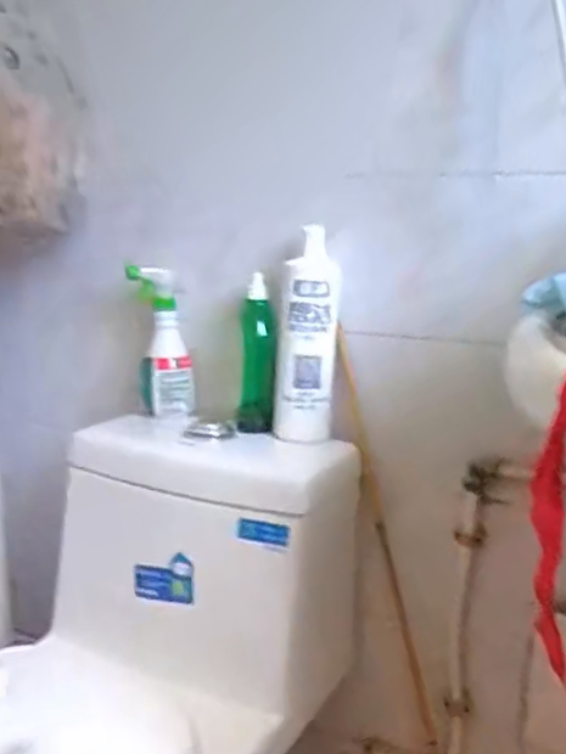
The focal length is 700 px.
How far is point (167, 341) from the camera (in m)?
0.971
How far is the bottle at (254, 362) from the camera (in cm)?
94.2
